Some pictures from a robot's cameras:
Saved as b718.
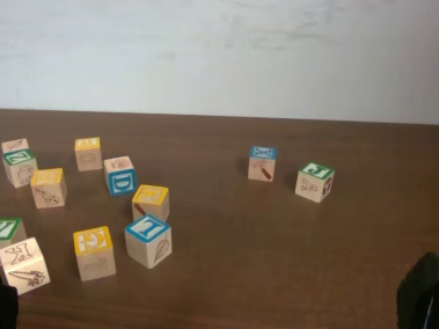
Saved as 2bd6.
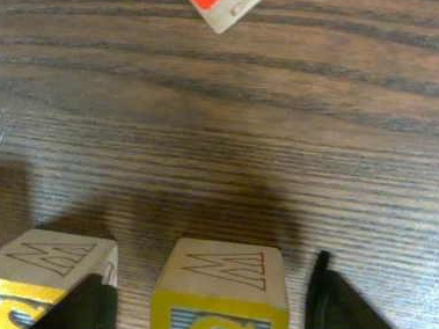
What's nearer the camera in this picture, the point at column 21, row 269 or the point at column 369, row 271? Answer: the point at column 21, row 269
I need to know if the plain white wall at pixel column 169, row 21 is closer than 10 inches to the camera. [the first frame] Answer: no
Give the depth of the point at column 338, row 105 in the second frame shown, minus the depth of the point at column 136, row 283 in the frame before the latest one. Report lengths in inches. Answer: -8.3 inches
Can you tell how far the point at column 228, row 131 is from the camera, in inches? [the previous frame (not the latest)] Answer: 22.8 inches
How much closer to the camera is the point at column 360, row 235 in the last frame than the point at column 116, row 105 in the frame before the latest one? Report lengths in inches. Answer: 20.7 inches
